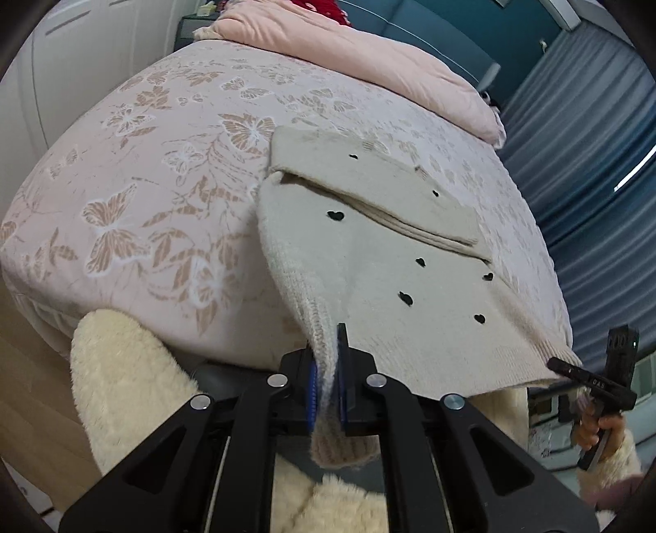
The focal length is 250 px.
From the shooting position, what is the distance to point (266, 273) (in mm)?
299

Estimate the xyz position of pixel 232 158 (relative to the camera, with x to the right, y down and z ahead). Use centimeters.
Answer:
(-15.5, -17.5, 36.4)

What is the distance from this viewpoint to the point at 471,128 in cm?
119.7

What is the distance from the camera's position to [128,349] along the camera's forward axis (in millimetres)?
185

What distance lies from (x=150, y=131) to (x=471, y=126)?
1.601m

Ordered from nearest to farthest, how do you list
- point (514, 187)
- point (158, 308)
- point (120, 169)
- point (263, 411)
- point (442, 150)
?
point (263, 411), point (158, 308), point (120, 169), point (442, 150), point (514, 187)

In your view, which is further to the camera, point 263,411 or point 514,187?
point 514,187

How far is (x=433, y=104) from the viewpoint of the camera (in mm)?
1031

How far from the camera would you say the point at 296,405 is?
0.243ft

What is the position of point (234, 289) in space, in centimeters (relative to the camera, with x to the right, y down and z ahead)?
(-10.6, 2.7, 27.5)

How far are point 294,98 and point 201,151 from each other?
1.122 feet

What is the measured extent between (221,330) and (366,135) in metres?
0.564

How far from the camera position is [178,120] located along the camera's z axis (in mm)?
356

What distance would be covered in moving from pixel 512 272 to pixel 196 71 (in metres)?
1.060

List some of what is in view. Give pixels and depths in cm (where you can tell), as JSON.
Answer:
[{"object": "bedspread", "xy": [164, 172], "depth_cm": 29.8}, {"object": "sweater", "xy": [369, 263]}, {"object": "bed", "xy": [144, 164], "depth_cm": 28.8}, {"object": "pink quilt", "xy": [369, 53], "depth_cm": 79.1}]

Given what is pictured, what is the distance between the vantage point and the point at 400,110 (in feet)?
2.713

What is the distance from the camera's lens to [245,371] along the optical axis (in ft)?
0.890

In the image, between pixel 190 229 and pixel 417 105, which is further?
pixel 417 105
